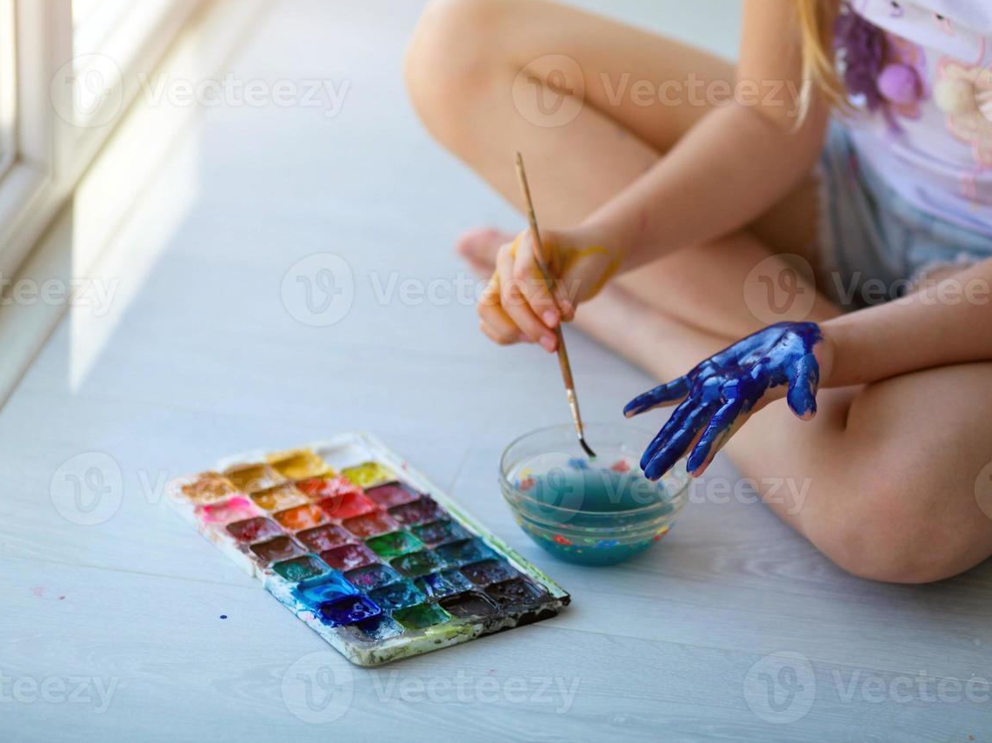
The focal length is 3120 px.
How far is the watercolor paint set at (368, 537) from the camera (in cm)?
195.8
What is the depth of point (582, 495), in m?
1.987
